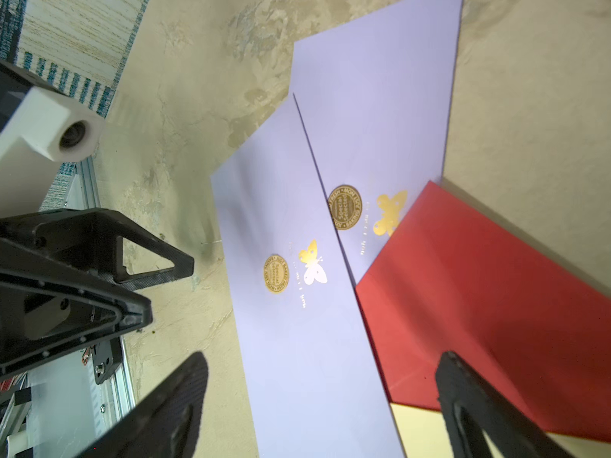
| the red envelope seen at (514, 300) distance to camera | 0.100 m |
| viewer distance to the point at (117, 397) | 0.341 m |
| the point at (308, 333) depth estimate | 0.163 m |
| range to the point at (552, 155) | 0.095 m |
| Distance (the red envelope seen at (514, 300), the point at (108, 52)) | 0.622 m |
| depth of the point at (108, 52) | 0.451 m |
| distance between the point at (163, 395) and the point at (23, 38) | 0.577 m |
